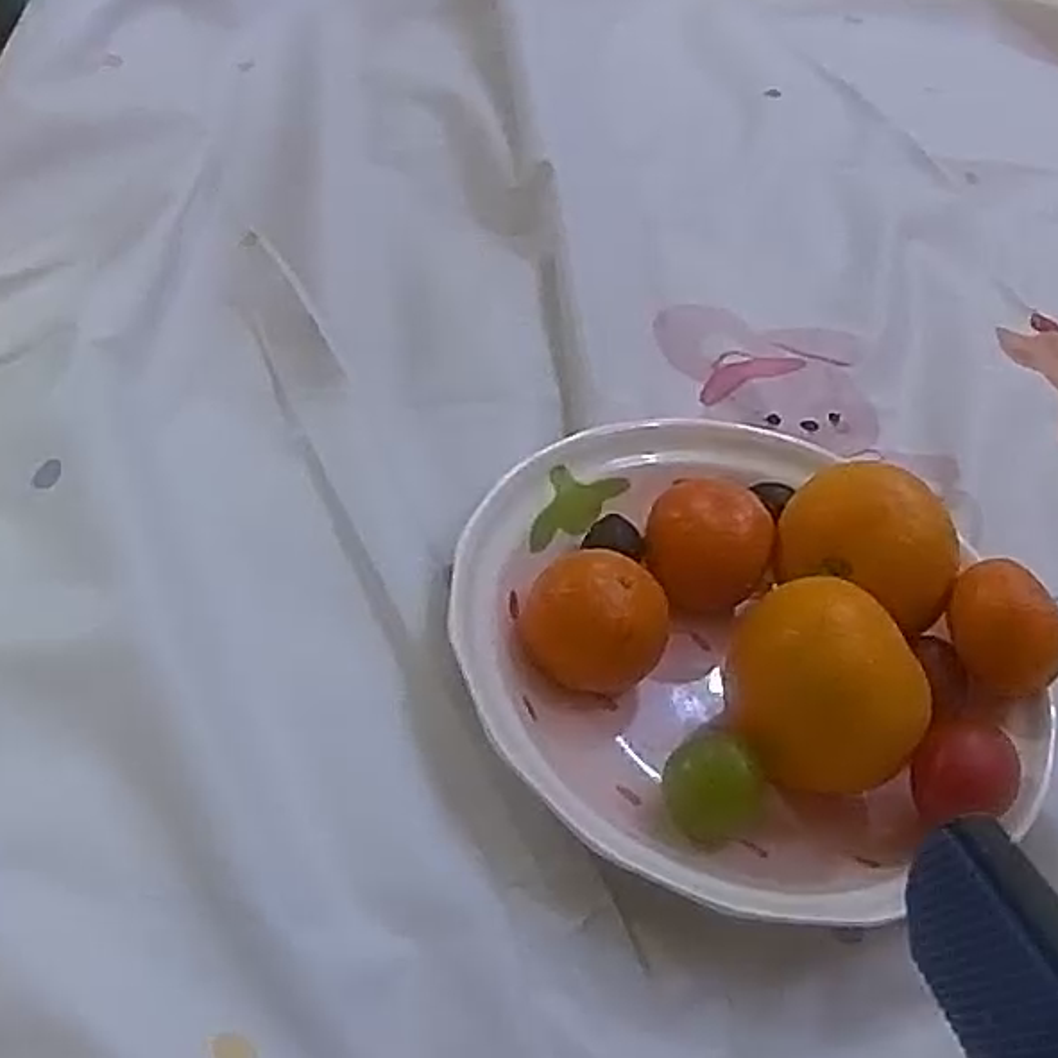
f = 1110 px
For the small orange seen at (597, 618), is its width over 0.02 m? Return JSON.
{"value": true}

Could you estimate how far the small orange seen at (597, 618) is from the camera, in meters? Return JSON.
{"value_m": 0.311}

Along the viewing direction, how far away is the pink strawberry-patterned plate seen at (815, 860), in meters? Return JSON.
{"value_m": 0.288}

What's the depth of the green grape seen at (706, 779) in this frame, in meters? Return JSON.
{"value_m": 0.284}

